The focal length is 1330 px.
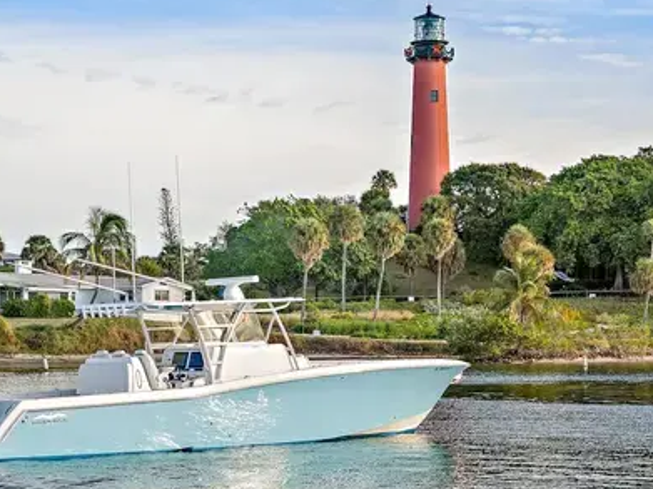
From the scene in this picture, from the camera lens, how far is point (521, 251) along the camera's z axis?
77874 millimetres

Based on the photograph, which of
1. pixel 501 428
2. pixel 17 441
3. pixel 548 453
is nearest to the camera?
pixel 17 441

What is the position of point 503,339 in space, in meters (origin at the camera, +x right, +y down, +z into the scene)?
(9.45, 5.10, 71.68)

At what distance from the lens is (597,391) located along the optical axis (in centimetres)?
4827

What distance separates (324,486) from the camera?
22.2 metres

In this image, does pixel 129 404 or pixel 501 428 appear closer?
pixel 129 404

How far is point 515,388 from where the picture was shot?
50.0 meters

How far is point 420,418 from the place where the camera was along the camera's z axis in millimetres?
30216

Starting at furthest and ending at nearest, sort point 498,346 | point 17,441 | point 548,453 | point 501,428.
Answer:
point 498,346 > point 501,428 > point 548,453 > point 17,441

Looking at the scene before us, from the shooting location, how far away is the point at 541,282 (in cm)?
7675

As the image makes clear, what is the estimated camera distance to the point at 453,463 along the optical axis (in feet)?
84.6

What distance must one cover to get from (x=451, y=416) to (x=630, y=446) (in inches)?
322

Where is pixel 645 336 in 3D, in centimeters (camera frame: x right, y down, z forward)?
(1817, 526, 7695)

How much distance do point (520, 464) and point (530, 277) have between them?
1970 inches

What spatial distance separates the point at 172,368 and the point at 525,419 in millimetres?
12385

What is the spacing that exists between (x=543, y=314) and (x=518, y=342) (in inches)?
168

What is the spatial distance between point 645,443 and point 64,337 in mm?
48080

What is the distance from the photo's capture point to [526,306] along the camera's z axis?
246 ft

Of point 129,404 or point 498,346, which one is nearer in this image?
point 129,404

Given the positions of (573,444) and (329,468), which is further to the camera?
(573,444)

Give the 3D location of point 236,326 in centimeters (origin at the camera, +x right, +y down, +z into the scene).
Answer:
(-186, 169, 2742)

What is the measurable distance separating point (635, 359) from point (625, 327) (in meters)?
7.93

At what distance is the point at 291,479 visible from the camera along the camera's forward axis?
22.9 metres
